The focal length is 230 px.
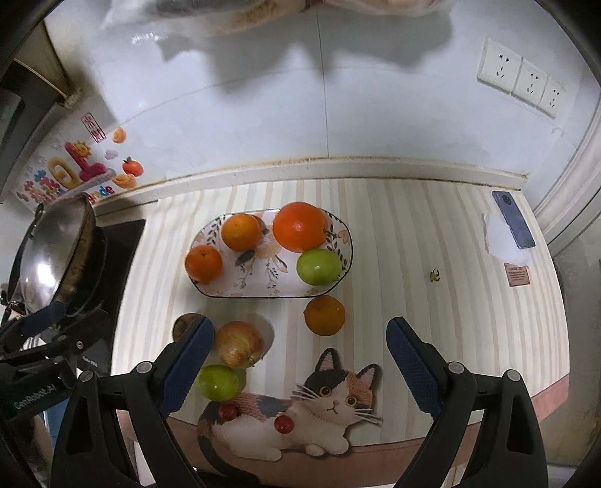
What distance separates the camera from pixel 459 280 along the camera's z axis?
323 mm

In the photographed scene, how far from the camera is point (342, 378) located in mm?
284

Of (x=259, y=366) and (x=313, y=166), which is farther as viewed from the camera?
(x=313, y=166)

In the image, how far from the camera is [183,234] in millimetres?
431

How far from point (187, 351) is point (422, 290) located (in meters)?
0.34

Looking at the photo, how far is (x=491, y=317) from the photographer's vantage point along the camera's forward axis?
0.28 metres

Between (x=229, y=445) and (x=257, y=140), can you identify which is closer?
(x=229, y=445)

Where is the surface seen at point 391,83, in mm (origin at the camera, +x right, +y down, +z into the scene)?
(142, -264, 264)

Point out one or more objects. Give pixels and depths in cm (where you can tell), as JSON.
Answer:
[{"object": "phone", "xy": [513, 220]}, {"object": "yellow-red apple", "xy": [239, 344], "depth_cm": 26.7}, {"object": "steel lid", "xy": [53, 252]}, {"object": "floral plate", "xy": [259, 285], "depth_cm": 35.1}, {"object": "green apple", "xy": [219, 382], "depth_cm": 25.4}]

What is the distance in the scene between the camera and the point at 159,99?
274 millimetres

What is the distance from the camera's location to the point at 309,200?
0.43 meters

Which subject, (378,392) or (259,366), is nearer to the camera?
(378,392)

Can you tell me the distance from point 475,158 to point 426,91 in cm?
21.1

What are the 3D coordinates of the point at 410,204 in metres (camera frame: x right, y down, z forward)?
(0.213, -0.098, 0.402)

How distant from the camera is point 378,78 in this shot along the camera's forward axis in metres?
0.26

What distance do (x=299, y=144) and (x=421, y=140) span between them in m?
0.23

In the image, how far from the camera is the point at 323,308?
284mm

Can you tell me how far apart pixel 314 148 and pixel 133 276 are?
456 millimetres
